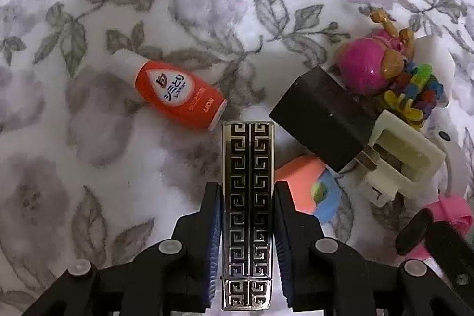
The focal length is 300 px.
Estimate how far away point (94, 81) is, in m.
0.172
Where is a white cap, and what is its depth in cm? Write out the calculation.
Location: (128, 63)
Endpoints: (119, 78), (134, 51)
Span in the image = sqrt((134 - 119)^2 + (78 - 51)^2) = 31 px
Real span ≈ 1.8 cm
Distance = focal length * real span / span in the image = 300 * 1.8 / 31 = 17.4 cm
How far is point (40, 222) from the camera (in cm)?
14.1
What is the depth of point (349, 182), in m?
0.178
